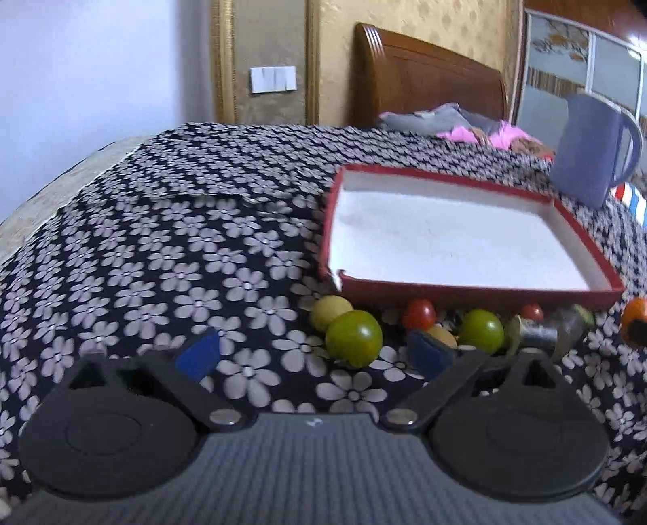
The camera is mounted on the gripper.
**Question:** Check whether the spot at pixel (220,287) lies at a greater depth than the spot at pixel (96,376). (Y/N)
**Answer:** Y

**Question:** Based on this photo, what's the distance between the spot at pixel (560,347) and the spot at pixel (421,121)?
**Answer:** 118.6 centimetres

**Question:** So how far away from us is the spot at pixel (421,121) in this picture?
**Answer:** 112.1 centimetres

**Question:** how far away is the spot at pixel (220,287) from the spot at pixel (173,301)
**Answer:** 4.0 centimetres

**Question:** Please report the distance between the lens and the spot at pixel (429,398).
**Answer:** 6.5 centimetres

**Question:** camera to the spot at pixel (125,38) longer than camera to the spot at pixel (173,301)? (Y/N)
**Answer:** Y

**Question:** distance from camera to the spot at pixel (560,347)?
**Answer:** 15.7 centimetres

